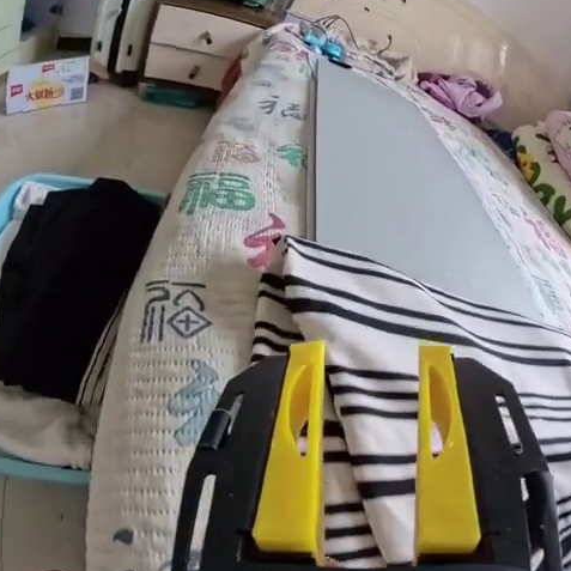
(1) Which one is less deep in the scene, point <360, 426> or point <299, 535>?
Solution: point <299, 535>
(2) What distance is point <409, 135> from the camera at (inches)? Round it.
Solution: roughly 38 inches
(3) Say the depth of point <375, 444>. [inches] Round it.
Solution: roughly 10 inches
(4) Looking at this photo, what's the depth of point <86, 248> (inches)? Round it.
Solution: roughly 22 inches
(5) Depth estimate for point <386, 356>, please. [inches] Round it.
Solution: roughly 12 inches
(6) Find the real distance, not the image one, between point <409, 135> and point <386, 356>. [inches] Round it.
Solution: roughly 35 inches
(7) What's the as-the-crow-flies distance from point <299, 535> to point <360, 426> (inches)? Round it.
Solution: roughly 8 inches
